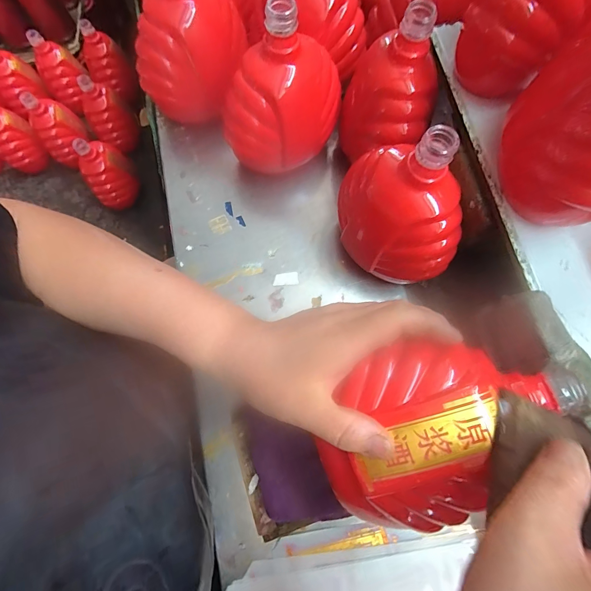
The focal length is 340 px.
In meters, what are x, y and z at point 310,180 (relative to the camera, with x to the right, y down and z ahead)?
(0.019, -0.145, 0.426)

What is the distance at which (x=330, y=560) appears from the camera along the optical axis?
0.309 meters

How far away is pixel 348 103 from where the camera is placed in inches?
14.62

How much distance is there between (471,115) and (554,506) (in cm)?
29.5

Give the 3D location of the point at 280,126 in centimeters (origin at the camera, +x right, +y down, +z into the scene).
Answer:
(-1.6, -17.8, 35.6)

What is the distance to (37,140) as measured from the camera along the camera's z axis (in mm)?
757

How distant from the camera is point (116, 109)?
0.741 metres

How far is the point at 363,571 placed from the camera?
0.308 m

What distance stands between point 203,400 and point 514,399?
271 mm

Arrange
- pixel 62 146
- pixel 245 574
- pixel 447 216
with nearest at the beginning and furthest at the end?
pixel 447 216, pixel 245 574, pixel 62 146

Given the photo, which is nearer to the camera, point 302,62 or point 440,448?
point 440,448

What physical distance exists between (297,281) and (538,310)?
9.00 inches

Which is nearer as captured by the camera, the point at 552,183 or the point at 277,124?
the point at 552,183

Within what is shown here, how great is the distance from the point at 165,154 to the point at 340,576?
0.498m

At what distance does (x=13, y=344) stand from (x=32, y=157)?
32.67 inches

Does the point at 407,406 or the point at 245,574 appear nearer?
the point at 407,406

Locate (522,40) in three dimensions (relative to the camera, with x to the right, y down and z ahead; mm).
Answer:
(169, -190, 252)

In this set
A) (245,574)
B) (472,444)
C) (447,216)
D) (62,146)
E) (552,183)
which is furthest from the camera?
(62,146)

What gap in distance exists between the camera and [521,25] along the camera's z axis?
246mm

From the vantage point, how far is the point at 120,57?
788 millimetres

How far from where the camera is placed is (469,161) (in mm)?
295

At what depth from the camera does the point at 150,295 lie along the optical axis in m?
0.251

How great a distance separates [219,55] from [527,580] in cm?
49.0
